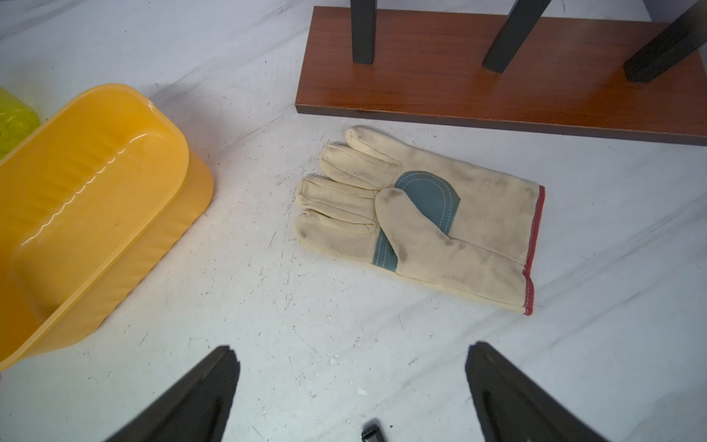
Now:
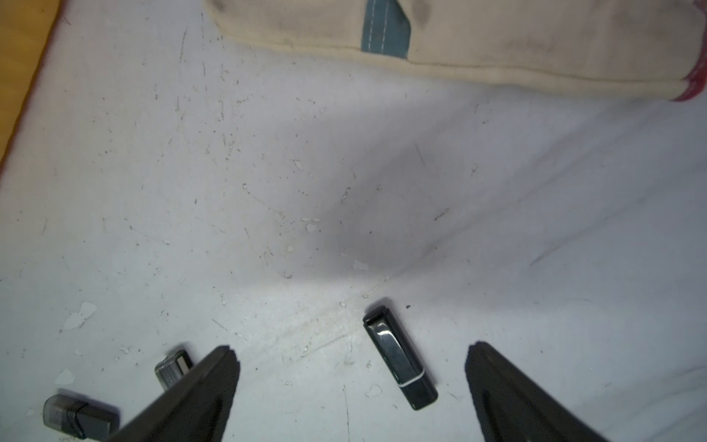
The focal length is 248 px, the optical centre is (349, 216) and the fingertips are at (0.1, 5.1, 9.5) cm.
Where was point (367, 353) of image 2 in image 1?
out of view
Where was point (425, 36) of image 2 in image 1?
[405, 266]
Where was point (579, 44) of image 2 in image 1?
[476, 280]
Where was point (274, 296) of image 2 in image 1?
[301, 410]
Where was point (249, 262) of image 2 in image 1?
[288, 382]
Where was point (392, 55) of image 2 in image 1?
[388, 269]
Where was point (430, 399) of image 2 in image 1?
out of view
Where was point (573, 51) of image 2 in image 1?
[474, 283]
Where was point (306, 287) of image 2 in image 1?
[325, 405]
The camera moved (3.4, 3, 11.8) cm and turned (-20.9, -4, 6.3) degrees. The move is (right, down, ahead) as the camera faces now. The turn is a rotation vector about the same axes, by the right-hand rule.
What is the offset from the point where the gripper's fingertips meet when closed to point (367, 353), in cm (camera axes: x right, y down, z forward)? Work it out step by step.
In image 1: out of view, so can't triangulate
Estimated depth: about 15.0 cm
Right of the camera: about 1.1 cm
Down from the camera: about 7.7 cm
Offset = (right, down, depth) - fingertips = (1.1, 7.7, 15.0) - (0.1, 5.1, 9.5) = (1.0, 2.6, 5.5) cm
Is that point where the fingertips would close? no
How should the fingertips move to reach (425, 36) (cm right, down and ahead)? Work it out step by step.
In image 1: (405, 266)
Lens distortion: small, but non-square pixels can throw off triangulation
Estimated depth: about 11.8 cm
Right of the camera: about 3.7 cm
Down from the camera: about -8.0 cm
Offset = (right, down, depth) - fingertips = (3.7, -8.0, 11.8) - (0.1, 5.1, 9.5) = (3.6, -13.1, 2.3) cm
Is that point where the fingertips would close? no
